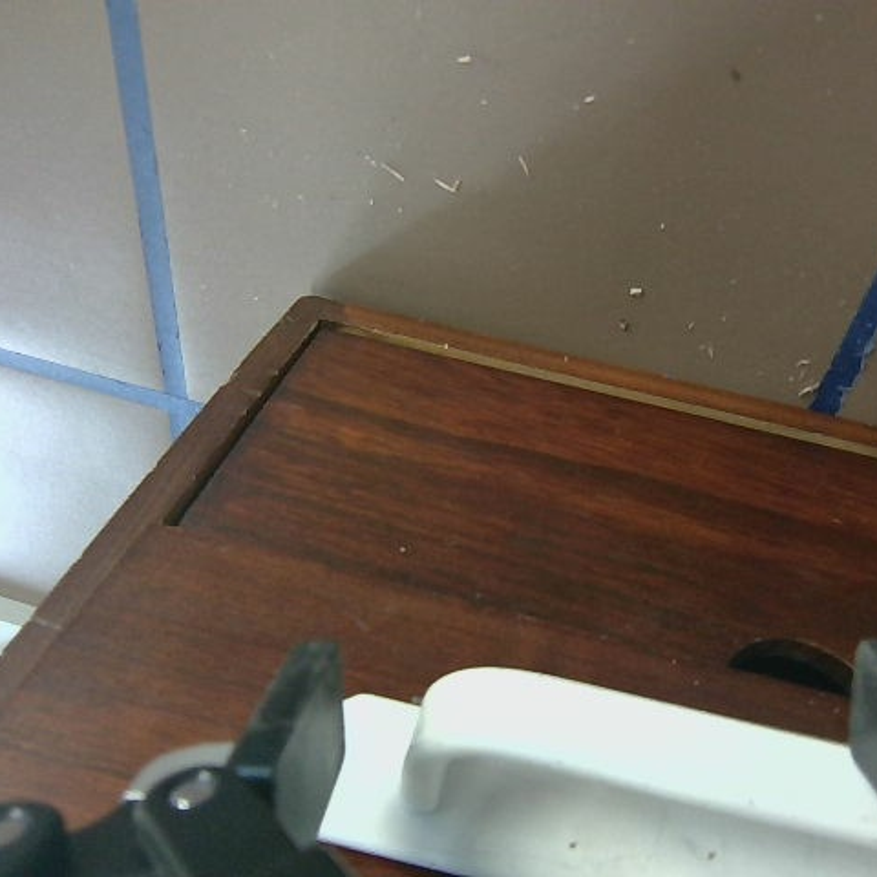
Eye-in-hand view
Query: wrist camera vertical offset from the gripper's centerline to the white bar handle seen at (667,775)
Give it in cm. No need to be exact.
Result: 4 centimetres down relative to the gripper axis.
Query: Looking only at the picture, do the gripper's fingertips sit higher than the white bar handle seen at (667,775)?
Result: Yes.
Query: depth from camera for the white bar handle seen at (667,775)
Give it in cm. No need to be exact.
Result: 19 centimetres, roughly.
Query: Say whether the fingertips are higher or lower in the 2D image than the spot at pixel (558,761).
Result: The fingertips are higher in the 2D image.
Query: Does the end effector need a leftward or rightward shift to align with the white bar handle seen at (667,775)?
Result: The answer is right.
